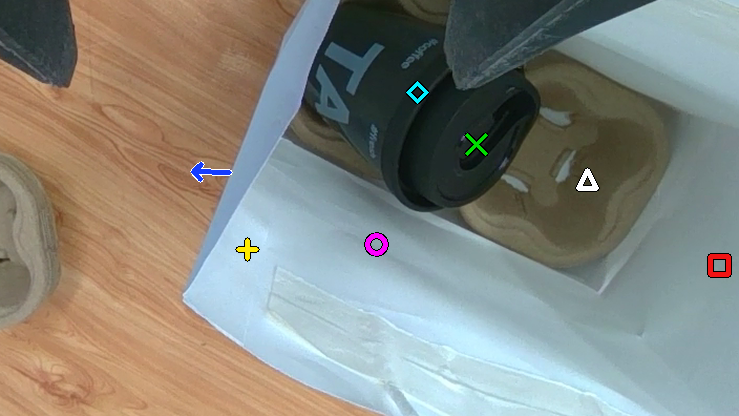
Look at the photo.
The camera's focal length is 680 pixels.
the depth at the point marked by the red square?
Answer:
Estimated at 0.334 metres.
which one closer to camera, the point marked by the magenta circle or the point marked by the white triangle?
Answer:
The point marked by the magenta circle is in front.
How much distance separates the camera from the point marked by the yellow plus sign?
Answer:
Approximately 0.216 metres.
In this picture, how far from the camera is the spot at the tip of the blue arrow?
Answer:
About 0.424 metres.
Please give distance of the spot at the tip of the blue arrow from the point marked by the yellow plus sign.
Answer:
Approximately 0.224 metres.
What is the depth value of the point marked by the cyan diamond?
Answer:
Approximately 0.295 metres.
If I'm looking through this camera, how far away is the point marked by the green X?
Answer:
0.329 metres, roughly.
